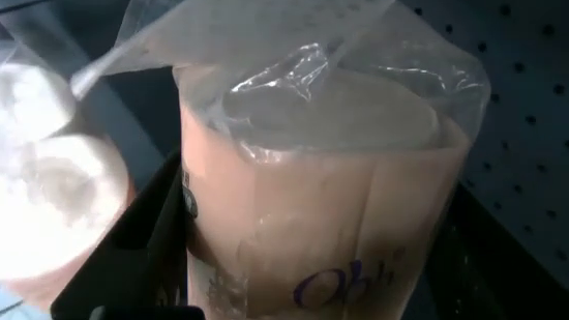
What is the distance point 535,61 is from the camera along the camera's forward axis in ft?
0.766

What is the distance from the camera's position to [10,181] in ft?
0.541

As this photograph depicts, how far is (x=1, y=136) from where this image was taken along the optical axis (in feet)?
0.581

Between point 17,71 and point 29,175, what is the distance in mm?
81

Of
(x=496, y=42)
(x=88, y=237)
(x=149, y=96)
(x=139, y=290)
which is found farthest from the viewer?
(x=149, y=96)

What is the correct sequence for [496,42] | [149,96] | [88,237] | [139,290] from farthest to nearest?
[149,96], [496,42], [88,237], [139,290]

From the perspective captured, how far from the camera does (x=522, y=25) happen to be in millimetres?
230

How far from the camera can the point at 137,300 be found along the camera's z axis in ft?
0.224

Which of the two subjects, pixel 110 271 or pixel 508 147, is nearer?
pixel 110 271

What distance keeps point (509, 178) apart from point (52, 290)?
31.3 centimetres

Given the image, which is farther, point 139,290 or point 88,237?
point 88,237

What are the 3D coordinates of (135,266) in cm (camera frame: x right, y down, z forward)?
(-3.4, 2.4, 7.5)

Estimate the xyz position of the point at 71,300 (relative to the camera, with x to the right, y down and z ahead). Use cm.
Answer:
(-4.3, 2.9, 6.7)

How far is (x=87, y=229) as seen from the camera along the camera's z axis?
6.16 inches

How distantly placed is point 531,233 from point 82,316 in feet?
1.047

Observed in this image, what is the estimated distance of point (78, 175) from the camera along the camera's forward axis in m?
0.173

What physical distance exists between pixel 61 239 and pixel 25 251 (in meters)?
0.015

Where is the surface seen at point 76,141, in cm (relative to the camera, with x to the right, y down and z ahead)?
(-11.9, -1.1, 18.9)

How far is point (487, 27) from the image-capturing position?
0.245 meters

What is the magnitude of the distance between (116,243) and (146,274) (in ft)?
0.046

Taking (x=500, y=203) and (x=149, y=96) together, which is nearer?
(x=500, y=203)

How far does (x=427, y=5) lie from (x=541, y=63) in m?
0.086

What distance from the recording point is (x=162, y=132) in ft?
1.465
